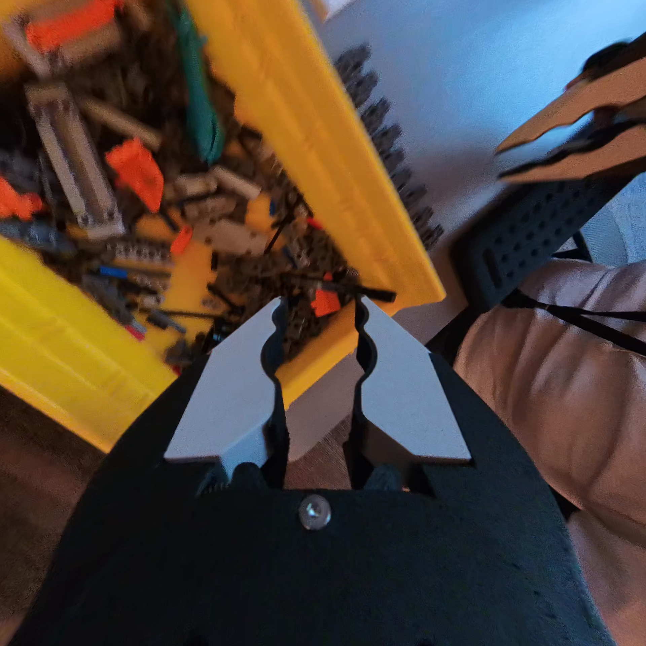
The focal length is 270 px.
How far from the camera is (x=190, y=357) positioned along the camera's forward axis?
23.1 cm

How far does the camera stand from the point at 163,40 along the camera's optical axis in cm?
17.8

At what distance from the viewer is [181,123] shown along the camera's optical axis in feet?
0.626

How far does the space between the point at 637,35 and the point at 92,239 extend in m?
0.642

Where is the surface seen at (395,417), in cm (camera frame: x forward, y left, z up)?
(7.2, -1.9, -2.5)

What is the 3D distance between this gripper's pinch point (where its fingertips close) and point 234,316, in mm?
118

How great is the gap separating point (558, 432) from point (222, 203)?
1.484 ft

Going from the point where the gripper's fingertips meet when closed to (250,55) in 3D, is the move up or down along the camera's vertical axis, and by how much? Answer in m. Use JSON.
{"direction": "up", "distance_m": 0.150}

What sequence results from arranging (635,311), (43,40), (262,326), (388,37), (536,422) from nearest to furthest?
(262,326)
(43,40)
(388,37)
(635,311)
(536,422)

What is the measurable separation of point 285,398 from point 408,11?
35.7 cm

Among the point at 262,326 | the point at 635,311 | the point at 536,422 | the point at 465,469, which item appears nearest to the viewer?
the point at 465,469

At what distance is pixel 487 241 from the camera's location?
11.84 inches

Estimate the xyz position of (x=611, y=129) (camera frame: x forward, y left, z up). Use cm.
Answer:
(21.9, -23.2, 15.6)

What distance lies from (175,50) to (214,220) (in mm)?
108

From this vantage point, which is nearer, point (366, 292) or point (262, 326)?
point (262, 326)

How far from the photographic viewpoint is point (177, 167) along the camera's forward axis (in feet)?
0.631

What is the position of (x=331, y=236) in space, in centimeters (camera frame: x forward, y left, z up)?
(24.8, -0.8, 7.9)

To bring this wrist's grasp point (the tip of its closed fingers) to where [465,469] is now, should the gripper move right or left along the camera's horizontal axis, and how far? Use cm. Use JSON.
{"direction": "right", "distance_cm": 3.2}

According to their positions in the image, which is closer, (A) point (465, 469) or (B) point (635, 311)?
(A) point (465, 469)

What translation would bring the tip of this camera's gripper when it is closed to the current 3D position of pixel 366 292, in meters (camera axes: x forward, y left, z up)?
(0.086, -0.039, 0.012)

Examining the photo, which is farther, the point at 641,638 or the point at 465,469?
the point at 641,638

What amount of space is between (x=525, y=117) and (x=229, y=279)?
0.372m

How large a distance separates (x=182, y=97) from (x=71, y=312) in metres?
0.167

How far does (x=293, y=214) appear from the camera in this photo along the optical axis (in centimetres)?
23.8

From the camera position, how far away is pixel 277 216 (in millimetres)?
232

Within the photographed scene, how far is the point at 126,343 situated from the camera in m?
0.204

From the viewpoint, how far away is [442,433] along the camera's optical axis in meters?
0.068
